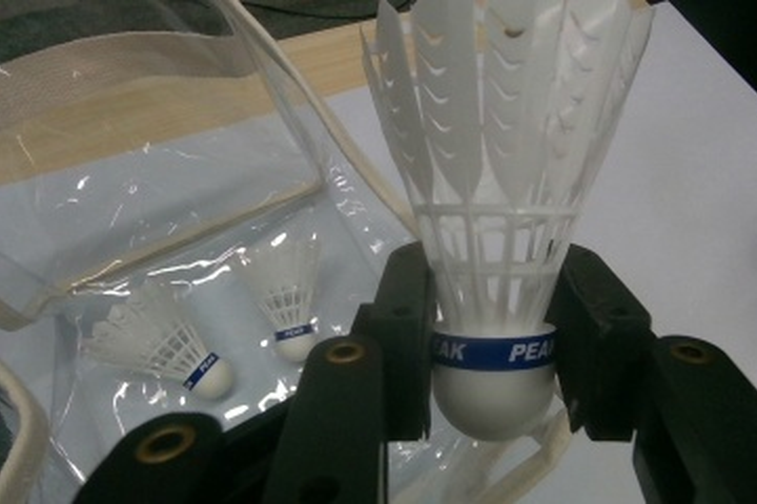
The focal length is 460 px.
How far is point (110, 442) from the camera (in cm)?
28.2
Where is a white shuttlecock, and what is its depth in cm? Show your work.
Pixel: (144, 341)
Edge pixels: (154, 373), (178, 306)
Apparent size = sqrt((178 - 154)^2 + (373 - 306)^2) = 71 px
Real size ≈ 4.3 cm
Distance from the camera = focal length * real size / apparent size = 460 * 4.3 / 71 = 27.9 cm
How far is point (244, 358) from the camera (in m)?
0.32
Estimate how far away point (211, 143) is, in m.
0.38
